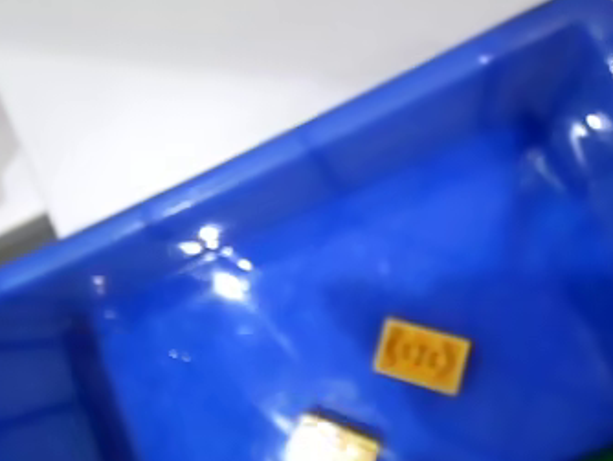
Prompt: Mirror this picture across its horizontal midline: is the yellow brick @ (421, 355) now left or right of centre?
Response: right

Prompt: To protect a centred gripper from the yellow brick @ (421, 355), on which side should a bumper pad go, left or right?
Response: right

